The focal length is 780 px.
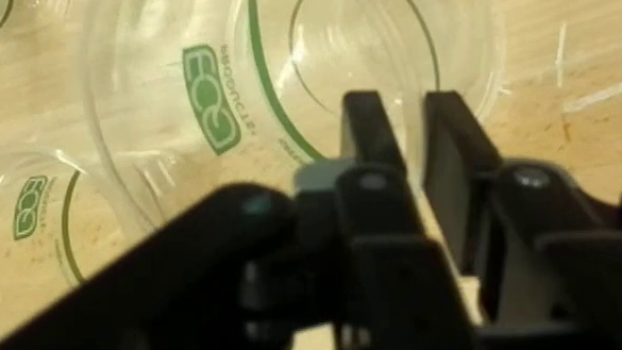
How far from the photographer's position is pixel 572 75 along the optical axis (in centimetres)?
34.0

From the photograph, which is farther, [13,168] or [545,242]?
[13,168]

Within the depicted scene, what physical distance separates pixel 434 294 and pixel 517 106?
27.2 cm

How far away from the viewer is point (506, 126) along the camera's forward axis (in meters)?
0.35

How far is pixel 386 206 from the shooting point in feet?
0.40

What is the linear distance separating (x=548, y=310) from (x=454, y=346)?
0.98 inches

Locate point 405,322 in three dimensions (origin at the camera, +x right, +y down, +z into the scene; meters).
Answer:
(0.010, 0.016, 0.088)

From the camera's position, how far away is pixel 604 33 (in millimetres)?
332

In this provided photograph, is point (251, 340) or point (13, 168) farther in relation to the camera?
point (13, 168)

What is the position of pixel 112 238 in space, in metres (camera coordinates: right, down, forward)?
(-0.110, 0.035, 0.434)

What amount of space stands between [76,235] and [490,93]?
9.57 inches

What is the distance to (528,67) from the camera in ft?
1.13

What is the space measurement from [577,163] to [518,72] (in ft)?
0.15

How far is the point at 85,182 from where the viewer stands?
0.43 meters

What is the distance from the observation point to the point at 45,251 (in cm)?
45.1

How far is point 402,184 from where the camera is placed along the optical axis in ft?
0.42

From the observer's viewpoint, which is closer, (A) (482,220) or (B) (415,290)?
(B) (415,290)
